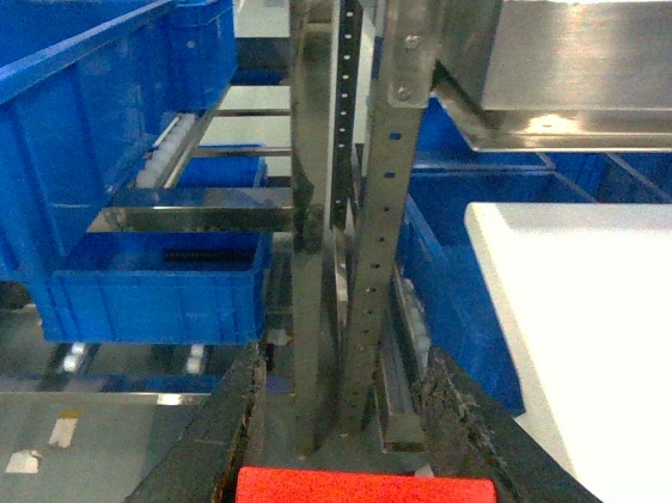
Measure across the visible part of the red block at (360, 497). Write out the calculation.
Actual size ~ 3.9 cm
Edge pixels: (237, 497), (495, 497)
Apparent size = 495 - 237 = 258 px
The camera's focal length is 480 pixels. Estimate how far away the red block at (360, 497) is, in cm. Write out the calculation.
Distance = focal length * actual size / apparent size = 480 * 3.9 / 258 = 7.3 cm
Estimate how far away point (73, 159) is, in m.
0.44
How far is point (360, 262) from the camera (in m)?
0.66
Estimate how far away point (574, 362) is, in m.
0.32
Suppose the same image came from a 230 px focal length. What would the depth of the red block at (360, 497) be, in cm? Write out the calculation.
Distance = focal length * actual size / apparent size = 230 * 3.9 / 258 = 3.5 cm
